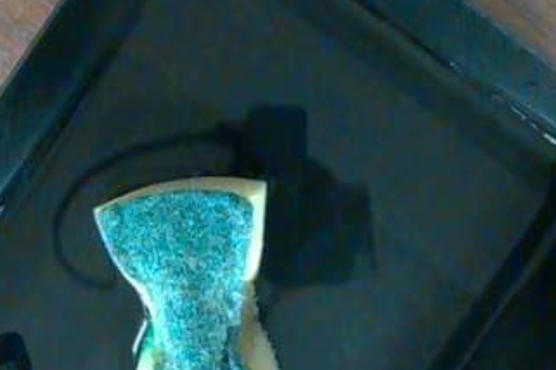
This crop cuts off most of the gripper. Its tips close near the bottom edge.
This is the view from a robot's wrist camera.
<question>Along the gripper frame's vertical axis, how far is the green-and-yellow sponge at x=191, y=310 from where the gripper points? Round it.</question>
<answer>Down 5 centimetres.</answer>
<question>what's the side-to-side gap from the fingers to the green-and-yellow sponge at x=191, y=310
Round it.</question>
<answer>Left 4 centimetres.</answer>
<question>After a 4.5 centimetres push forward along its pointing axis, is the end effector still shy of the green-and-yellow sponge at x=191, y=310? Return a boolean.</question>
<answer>True</answer>
